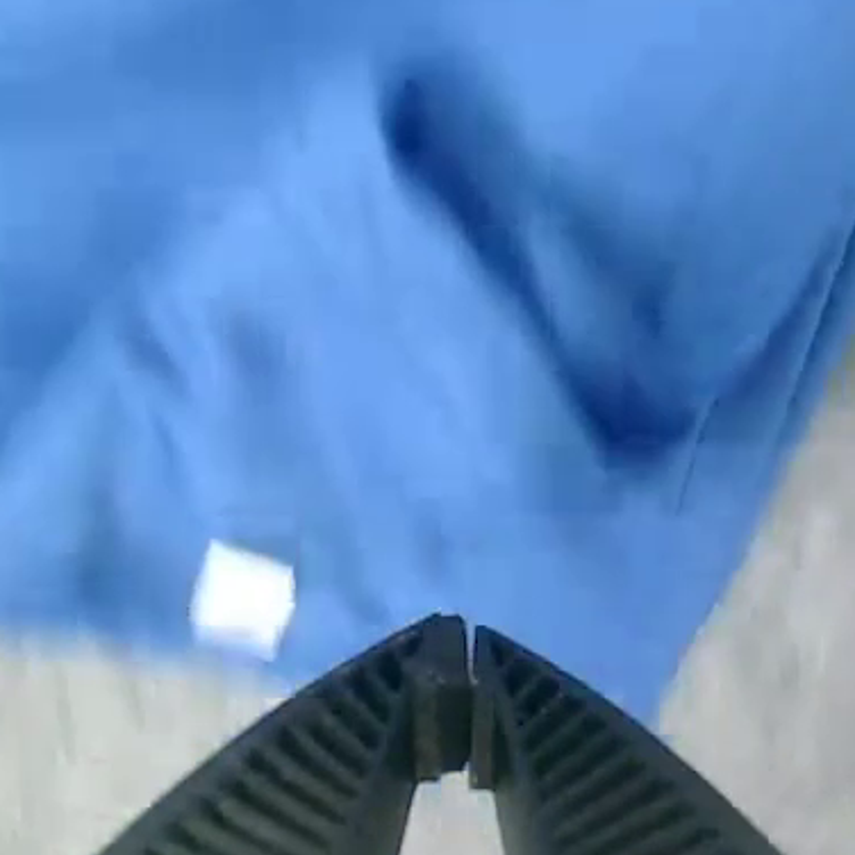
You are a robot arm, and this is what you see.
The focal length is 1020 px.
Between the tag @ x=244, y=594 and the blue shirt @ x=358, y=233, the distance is 3 inches.
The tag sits 7 inches from the camera.
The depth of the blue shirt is 6 inches.
